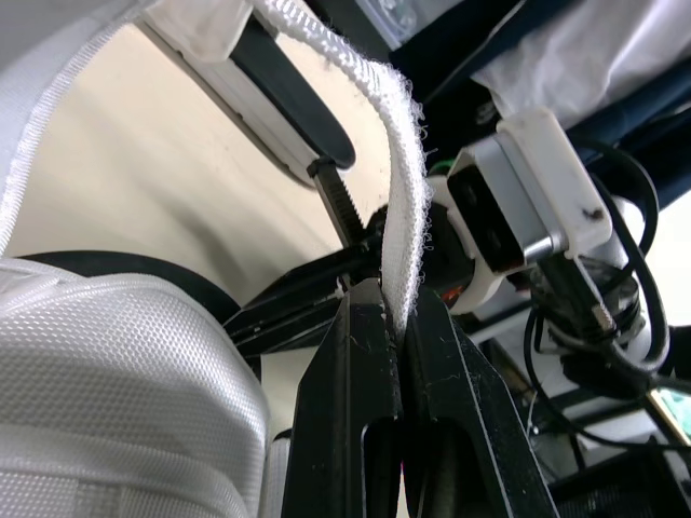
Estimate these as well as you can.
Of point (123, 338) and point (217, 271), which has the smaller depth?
point (123, 338)
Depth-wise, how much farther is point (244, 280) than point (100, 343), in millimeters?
121 mm
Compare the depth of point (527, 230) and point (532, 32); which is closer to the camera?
point (527, 230)
